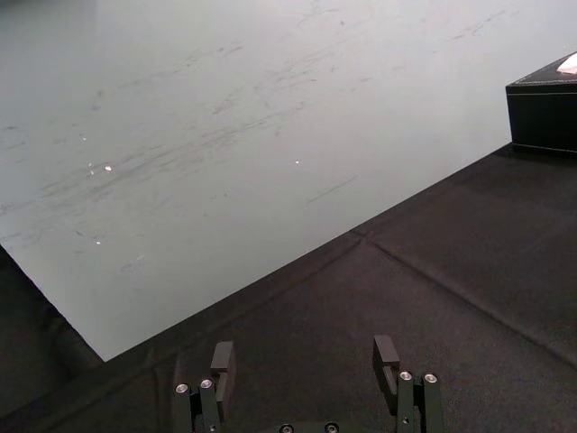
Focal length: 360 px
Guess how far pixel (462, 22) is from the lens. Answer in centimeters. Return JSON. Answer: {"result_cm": 70.7}
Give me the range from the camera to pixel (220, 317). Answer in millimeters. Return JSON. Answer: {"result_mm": 510}
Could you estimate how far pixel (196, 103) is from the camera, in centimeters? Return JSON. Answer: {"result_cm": 60.9}
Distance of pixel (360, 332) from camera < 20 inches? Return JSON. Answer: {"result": true}
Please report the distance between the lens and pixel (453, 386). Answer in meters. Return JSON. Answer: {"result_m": 0.273}
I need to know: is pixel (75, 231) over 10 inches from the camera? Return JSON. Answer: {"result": true}
